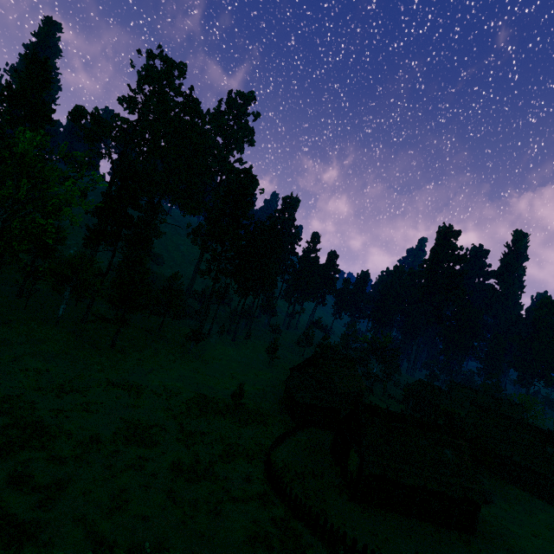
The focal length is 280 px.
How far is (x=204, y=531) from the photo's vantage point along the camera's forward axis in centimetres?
1630

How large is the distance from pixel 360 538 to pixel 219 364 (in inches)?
1282

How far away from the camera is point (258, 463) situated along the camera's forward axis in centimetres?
2497

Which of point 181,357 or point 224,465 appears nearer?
point 224,465

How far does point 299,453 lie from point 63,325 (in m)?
35.1

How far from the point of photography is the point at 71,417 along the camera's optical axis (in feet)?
77.5

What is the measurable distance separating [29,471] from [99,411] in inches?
354

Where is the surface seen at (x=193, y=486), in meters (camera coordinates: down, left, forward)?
(15.20, 6.07, 20.14)

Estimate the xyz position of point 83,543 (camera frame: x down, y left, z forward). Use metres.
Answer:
(13.47, 9.79, 14.02)

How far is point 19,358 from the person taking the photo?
97.3 feet

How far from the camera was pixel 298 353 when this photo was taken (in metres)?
76.3

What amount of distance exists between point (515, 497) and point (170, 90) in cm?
9130

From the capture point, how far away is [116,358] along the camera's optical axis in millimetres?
37469

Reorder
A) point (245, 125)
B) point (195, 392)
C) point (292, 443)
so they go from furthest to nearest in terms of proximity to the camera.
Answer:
1. point (245, 125)
2. point (195, 392)
3. point (292, 443)

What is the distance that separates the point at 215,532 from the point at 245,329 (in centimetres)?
6355

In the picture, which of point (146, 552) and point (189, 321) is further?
point (189, 321)

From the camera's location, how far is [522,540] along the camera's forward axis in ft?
88.5

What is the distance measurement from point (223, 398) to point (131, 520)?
2086 centimetres

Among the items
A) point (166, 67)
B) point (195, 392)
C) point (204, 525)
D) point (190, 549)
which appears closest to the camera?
point (190, 549)

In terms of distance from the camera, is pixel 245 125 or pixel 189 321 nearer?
pixel 189 321

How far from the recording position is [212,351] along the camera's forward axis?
54406 millimetres

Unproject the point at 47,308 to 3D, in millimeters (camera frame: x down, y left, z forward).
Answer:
(4812, 35002, 42188)

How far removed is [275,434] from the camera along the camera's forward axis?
103 feet
